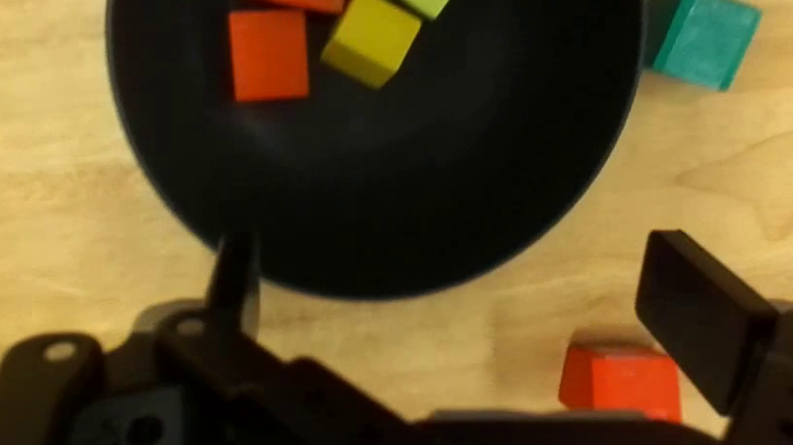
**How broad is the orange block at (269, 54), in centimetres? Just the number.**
2.8

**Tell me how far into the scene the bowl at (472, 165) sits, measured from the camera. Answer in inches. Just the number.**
11.2

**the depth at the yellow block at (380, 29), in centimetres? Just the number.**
26.0

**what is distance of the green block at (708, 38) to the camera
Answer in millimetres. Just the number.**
272

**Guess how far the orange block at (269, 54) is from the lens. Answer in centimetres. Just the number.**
26.0

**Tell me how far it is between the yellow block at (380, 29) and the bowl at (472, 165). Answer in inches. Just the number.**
2.6

